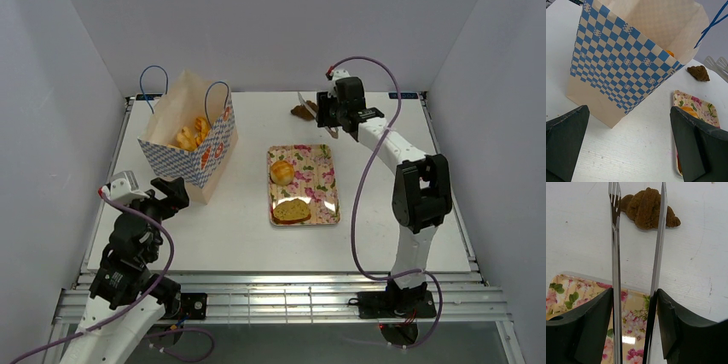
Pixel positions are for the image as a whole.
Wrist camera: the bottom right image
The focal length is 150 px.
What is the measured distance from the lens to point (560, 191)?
321mm

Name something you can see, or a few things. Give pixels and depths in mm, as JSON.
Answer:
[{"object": "dark brown bread", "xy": [648, 208], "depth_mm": 247}, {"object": "white table", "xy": [716, 258], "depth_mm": 275}]

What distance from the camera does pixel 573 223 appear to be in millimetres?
312

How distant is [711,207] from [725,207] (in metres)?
0.03

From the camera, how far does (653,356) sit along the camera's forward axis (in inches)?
10.72

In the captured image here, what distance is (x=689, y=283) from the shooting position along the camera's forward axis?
0.28 meters

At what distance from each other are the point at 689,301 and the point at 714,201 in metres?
0.20

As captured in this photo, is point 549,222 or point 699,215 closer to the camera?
point 699,215

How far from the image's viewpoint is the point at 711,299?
27.0 centimetres

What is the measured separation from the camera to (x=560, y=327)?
5.4cm

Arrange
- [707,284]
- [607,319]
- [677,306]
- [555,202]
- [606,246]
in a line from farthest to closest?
[555,202]
[606,246]
[707,284]
[607,319]
[677,306]

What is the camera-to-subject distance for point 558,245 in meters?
0.31

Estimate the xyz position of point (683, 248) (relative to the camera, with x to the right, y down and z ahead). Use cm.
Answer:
(9.0, -4.6, 28.3)

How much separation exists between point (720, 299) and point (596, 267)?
246mm

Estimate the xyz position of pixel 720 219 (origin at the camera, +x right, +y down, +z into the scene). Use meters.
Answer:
(0.161, -0.103, 0.281)

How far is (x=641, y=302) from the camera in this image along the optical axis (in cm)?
28.0

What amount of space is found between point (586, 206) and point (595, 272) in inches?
5.48

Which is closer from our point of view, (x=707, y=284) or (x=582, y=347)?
(x=582, y=347)
